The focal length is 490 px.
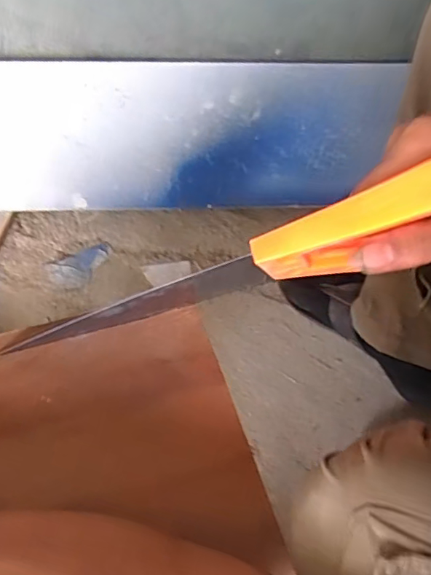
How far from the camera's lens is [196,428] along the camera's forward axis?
35.3 cm

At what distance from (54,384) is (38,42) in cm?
59.0

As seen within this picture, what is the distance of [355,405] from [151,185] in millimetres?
410

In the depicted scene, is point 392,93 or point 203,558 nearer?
point 203,558

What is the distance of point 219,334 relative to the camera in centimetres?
68.4

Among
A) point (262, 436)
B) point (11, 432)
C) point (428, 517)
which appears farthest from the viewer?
point (262, 436)

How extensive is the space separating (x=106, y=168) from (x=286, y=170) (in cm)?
26.7

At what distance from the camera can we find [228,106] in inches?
30.38

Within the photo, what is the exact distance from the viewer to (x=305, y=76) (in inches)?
32.27

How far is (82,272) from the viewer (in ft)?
2.143

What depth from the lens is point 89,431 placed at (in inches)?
12.84

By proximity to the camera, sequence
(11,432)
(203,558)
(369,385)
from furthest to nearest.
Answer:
(369,385) > (11,432) > (203,558)

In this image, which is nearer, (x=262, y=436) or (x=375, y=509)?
(x=375, y=509)

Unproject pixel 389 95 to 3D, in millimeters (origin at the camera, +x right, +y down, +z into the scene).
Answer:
(245, -282, 859)

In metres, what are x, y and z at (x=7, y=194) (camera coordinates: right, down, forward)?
(-0.283, -0.122, 0.628)

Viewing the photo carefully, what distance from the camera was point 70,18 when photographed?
0.717 meters

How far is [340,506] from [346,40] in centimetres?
77.1

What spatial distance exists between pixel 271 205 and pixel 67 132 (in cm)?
31.0

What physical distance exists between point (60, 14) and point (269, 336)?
0.540 m

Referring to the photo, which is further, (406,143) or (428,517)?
(406,143)

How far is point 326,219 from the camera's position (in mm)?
274

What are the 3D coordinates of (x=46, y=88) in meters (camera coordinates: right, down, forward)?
(-0.242, -0.273, 0.681)

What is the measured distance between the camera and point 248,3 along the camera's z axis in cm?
78.8
